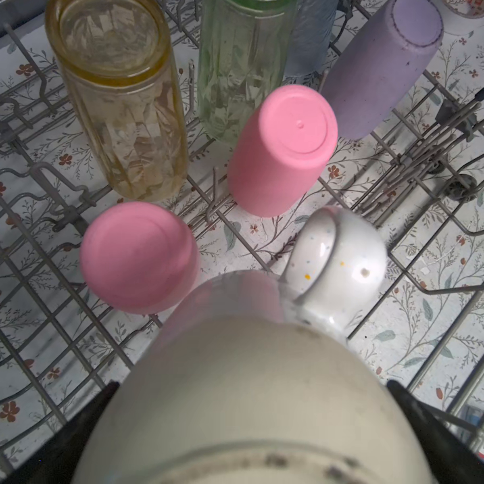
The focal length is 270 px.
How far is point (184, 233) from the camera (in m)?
0.168
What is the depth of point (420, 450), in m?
0.066
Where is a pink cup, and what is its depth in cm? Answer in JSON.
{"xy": [139, 256], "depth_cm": 15.6}
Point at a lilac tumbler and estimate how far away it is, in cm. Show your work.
Location: (386, 56)
Opposite edges: (351, 41), (409, 88)
Apparent size = √((409 − 351)² + (88 − 41)²) = 75 px
True size ≈ 6.4 cm
Depth = focal length × true size / apparent size = 270 × 6.4 / 75 = 23.0 cm
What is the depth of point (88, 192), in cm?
30.4
